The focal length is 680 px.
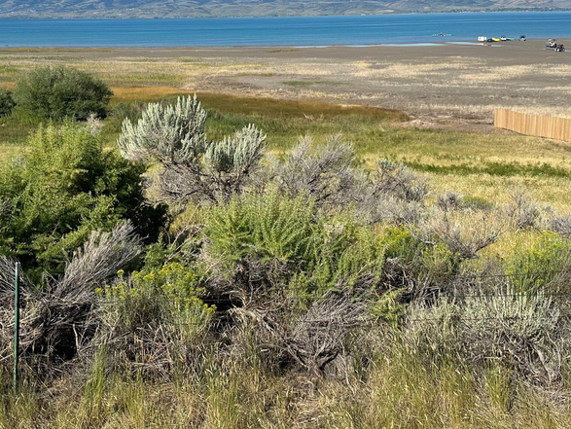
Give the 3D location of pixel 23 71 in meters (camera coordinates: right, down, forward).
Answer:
(-24.56, -13.40, 61.45)

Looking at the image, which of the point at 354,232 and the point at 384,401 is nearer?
the point at 384,401

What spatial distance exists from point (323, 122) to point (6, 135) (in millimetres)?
14751

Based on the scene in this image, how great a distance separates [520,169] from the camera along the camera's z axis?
71.8 feet

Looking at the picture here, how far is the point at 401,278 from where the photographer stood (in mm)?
6146

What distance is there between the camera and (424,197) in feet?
47.8

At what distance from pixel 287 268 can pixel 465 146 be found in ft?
75.5

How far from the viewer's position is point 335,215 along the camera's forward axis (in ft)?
23.9

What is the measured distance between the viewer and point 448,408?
432cm

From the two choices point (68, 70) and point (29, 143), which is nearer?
point (29, 143)

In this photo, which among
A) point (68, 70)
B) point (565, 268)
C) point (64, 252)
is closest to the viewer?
point (64, 252)

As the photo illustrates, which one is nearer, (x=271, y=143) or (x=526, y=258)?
(x=526, y=258)

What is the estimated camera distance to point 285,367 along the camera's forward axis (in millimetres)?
5167

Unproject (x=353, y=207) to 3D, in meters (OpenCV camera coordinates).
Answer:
(0.81, -0.09, 8.13)

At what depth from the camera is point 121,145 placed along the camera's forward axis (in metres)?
11.0

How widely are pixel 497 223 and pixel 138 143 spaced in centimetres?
610

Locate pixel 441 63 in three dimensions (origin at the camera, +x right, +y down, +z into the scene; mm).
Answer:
(17226, -16762, 74863)

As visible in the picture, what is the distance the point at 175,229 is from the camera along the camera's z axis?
8.32 meters

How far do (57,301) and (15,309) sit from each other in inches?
22.0

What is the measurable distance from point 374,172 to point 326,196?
313 inches

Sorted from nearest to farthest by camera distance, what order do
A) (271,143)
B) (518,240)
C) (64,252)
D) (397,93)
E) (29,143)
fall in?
(64,252) → (29,143) → (518,240) → (271,143) → (397,93)

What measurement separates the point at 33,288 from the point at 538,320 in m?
3.67

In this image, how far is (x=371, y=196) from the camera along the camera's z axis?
10.5 meters
